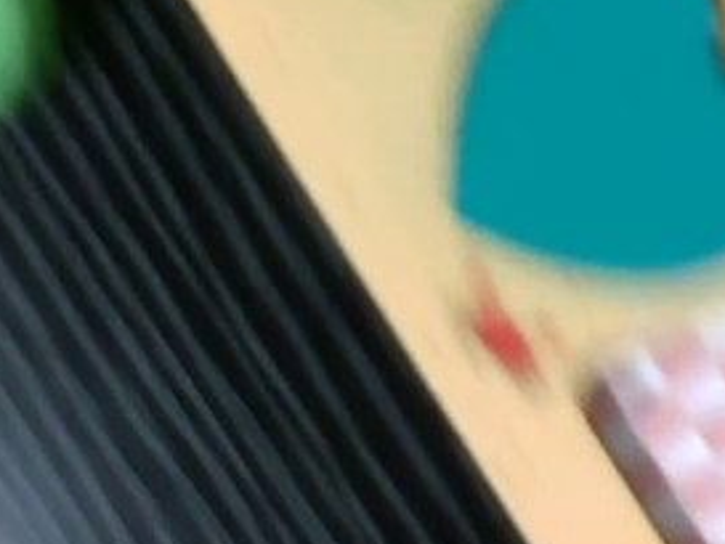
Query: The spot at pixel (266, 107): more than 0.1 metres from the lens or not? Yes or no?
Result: yes
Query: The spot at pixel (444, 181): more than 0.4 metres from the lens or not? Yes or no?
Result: no
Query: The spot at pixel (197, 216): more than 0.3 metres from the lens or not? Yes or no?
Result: no
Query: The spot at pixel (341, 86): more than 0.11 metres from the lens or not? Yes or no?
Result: yes
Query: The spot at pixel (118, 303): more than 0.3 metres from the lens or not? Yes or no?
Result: no
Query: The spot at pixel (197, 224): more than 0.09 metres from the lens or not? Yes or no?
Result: yes
